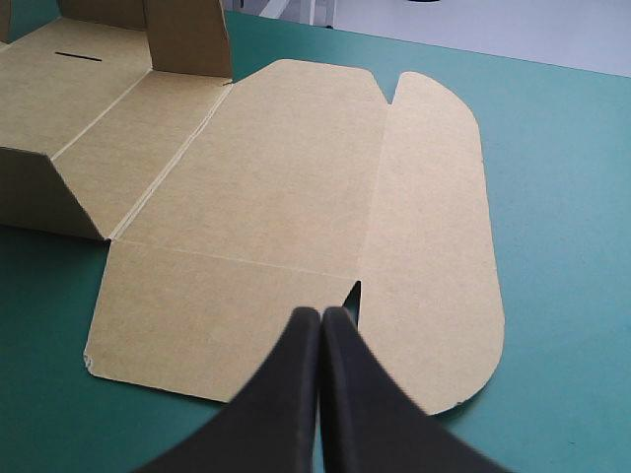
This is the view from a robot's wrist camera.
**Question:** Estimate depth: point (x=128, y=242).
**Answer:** That's 363 millimeters.

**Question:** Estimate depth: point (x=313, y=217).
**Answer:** That's 400 millimeters.

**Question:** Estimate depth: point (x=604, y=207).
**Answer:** That's 443 millimeters.

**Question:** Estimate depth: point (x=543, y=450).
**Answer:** That's 271 millimeters.

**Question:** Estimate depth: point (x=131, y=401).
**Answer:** That's 274 millimeters.

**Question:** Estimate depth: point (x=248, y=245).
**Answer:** That's 370 millimeters.

